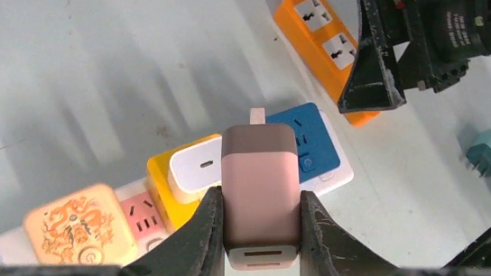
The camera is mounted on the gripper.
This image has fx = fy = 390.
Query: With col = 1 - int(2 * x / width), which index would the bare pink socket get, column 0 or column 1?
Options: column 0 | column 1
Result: column 1
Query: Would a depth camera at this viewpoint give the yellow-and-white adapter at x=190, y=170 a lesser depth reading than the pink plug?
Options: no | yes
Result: no
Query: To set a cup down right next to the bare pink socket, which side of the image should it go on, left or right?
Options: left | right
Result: left
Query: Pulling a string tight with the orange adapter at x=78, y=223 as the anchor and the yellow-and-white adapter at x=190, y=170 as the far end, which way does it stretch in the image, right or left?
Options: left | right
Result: right
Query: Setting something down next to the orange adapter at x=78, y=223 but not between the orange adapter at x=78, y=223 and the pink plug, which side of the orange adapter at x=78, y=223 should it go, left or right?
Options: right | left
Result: left
